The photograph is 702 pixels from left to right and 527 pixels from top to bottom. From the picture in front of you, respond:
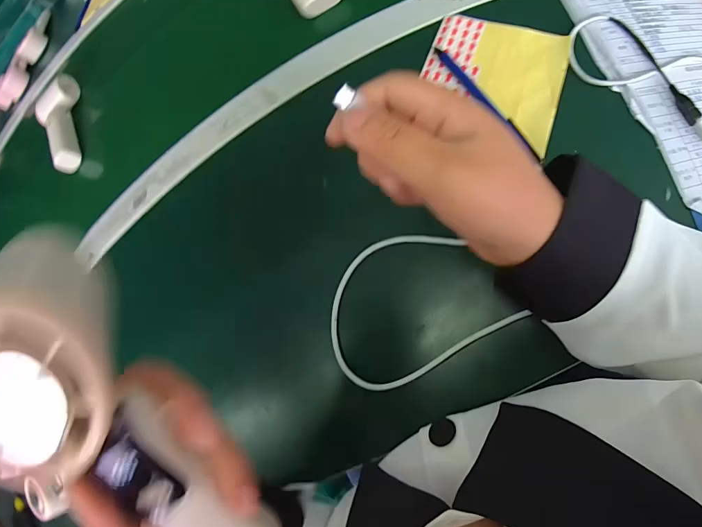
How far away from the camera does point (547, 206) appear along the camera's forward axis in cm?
17.4

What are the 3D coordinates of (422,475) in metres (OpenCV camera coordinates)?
(0.039, 0.125, 0.227)

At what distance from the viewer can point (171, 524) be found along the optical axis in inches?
5.25

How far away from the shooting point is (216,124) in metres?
0.380

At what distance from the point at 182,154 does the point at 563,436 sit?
393 millimetres

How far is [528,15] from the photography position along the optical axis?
0.299 metres

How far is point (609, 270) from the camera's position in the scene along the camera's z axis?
18.2cm

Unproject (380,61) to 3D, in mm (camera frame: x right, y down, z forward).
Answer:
(16, -171, 333)

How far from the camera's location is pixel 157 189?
39.6 cm

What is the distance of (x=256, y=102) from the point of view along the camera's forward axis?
0.366m

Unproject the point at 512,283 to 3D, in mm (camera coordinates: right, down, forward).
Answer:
(89, 10, 223)

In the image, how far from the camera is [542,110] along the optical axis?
28.2cm

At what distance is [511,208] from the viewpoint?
16.5 centimetres
